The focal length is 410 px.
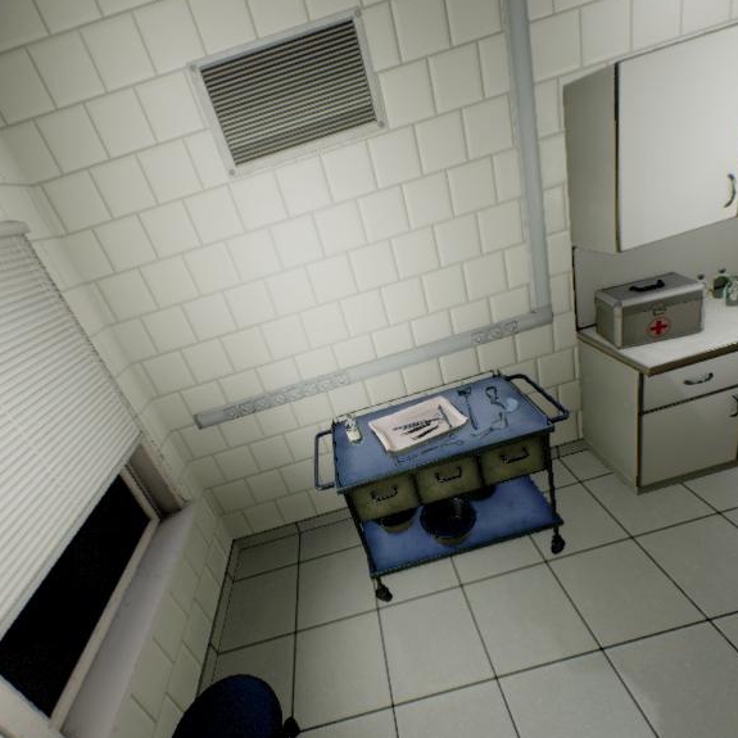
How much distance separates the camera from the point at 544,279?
250 centimetres

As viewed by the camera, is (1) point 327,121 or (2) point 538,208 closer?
(1) point 327,121

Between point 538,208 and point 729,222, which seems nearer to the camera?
point 538,208

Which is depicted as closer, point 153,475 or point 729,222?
point 153,475

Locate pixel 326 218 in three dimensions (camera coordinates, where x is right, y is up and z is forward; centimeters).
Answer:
(-23, 81, 226)

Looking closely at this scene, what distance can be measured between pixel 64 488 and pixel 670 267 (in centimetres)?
342

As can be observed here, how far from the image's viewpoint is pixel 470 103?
2143 millimetres

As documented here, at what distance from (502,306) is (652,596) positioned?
171cm

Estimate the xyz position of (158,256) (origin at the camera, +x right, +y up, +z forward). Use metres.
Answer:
(-1.15, 0.61, 2.22)

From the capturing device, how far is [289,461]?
9.24ft

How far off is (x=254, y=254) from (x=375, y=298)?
0.73 meters

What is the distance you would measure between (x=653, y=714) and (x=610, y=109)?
2.54 metres

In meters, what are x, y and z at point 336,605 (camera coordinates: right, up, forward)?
(-0.20, -1.43, 2.42)

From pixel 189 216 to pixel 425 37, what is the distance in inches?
56.8

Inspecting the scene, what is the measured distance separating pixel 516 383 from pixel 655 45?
6.15 ft

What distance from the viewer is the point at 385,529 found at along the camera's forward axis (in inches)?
96.4

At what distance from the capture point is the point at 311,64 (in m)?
1.99

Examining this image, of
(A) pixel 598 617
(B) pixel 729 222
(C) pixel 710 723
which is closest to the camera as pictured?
(C) pixel 710 723

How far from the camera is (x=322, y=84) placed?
6.63 feet

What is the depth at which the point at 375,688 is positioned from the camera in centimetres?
196

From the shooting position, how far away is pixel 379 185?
2.23 m

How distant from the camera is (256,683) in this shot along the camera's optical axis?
156 cm

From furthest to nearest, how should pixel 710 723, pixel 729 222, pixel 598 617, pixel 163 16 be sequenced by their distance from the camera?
1. pixel 729 222
2. pixel 598 617
3. pixel 163 16
4. pixel 710 723
